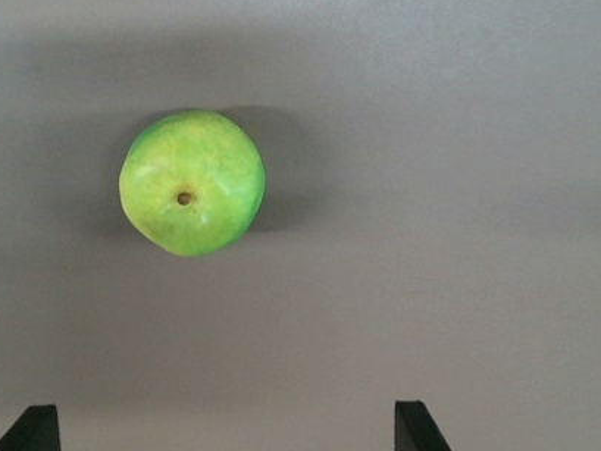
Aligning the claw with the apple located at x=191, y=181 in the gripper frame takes 2.6cm left and 5.7cm up.
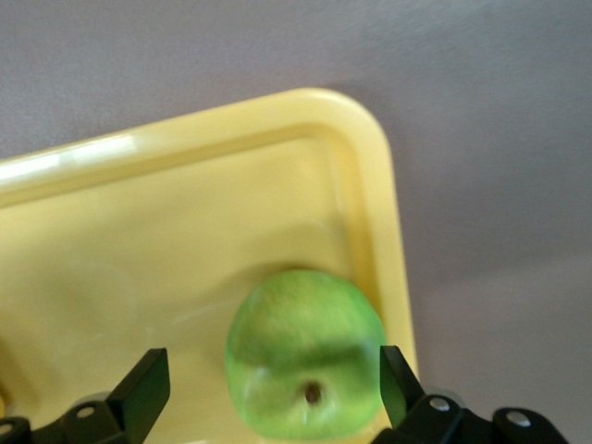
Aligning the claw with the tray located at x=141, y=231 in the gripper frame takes 7.4cm left and 5.1cm up.
